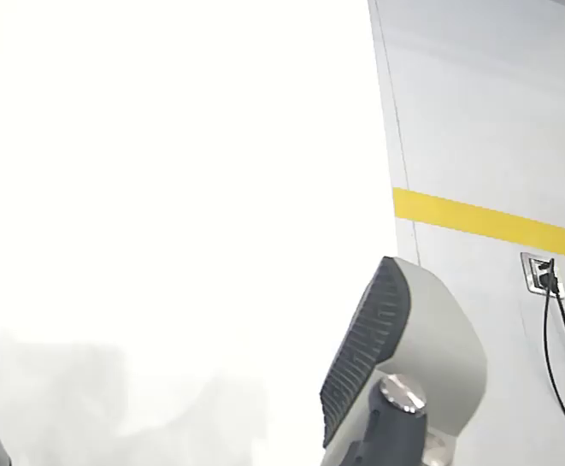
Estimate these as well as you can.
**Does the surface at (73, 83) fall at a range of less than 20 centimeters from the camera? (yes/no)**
No

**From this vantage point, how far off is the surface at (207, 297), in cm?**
About 21.0 centimeters from the camera.

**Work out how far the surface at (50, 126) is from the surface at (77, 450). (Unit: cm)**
17.6 centimeters or so.

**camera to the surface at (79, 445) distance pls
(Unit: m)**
Roughly 0.159 meters.

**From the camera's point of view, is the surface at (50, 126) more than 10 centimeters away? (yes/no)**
Yes

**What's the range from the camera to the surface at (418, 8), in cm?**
It's 181.7 centimeters away.

